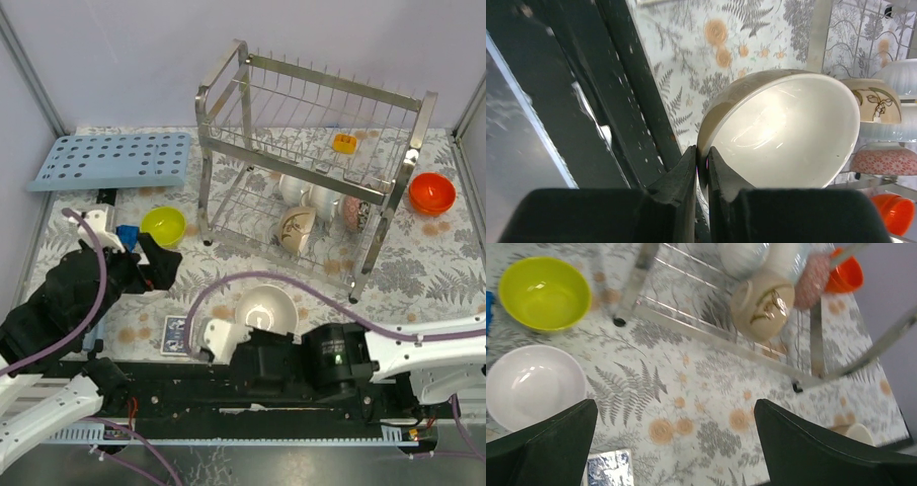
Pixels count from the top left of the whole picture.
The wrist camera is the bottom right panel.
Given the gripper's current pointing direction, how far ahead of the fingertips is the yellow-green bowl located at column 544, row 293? 26.1 centimeters.
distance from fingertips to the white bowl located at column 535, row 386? 28.4 centimeters.
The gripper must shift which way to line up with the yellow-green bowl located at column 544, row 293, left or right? Left.
